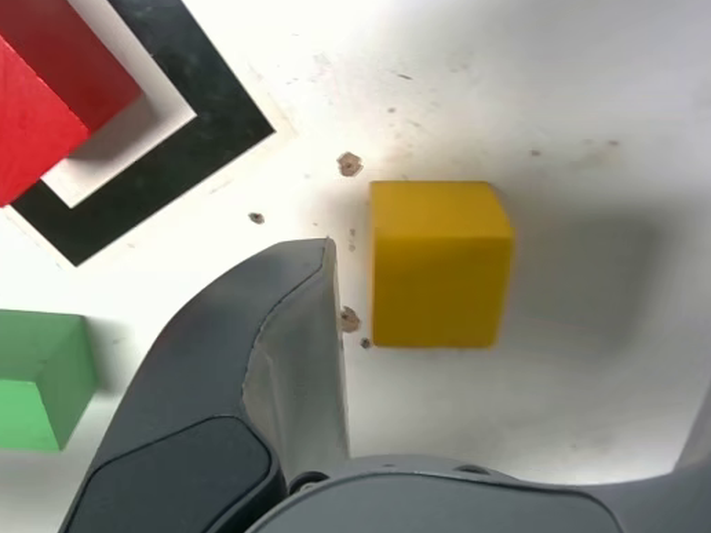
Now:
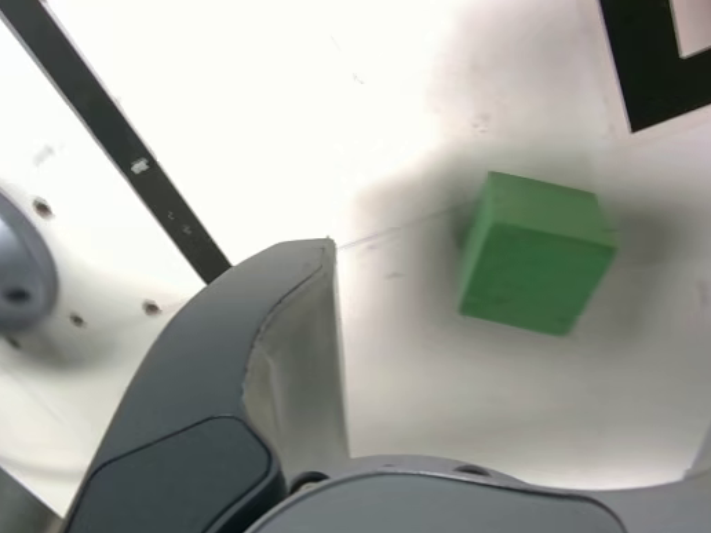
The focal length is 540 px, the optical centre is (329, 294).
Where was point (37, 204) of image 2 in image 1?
out of view
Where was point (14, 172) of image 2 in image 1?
out of view
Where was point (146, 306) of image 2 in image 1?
out of view
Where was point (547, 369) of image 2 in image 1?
hidden
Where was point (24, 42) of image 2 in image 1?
out of view
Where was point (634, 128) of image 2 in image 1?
[75, 264]
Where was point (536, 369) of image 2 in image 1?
hidden
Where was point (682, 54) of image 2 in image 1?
[69, 206]
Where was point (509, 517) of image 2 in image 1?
on the gripper
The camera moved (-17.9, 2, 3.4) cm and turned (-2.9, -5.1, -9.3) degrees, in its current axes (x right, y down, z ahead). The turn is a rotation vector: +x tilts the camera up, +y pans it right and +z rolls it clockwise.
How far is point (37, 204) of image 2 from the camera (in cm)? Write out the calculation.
Match in image 1: out of view, so can't triangulate
Depth ≈ 25.5 cm
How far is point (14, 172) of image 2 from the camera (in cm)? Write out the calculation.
Match in image 1: out of view, so can't triangulate
Depth ≈ 24.7 cm
